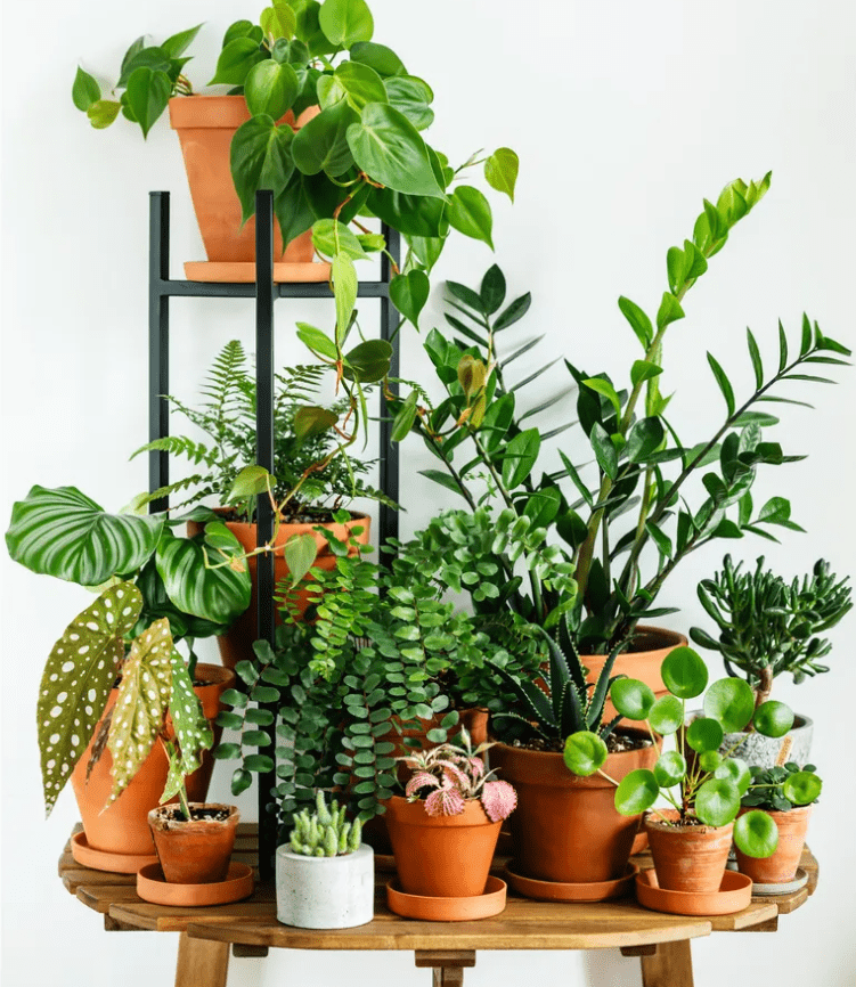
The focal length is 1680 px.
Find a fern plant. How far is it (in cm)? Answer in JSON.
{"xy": [241, 449], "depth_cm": 156.1}
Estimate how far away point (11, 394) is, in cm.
166.1
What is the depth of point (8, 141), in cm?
164.6
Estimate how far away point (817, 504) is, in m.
1.680
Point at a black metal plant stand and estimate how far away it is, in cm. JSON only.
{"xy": [262, 391], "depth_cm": 143.2}
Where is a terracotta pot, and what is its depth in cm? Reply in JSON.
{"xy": [143, 783], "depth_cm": 142.7}
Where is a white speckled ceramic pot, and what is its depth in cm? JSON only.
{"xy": [325, 889], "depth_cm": 131.6}
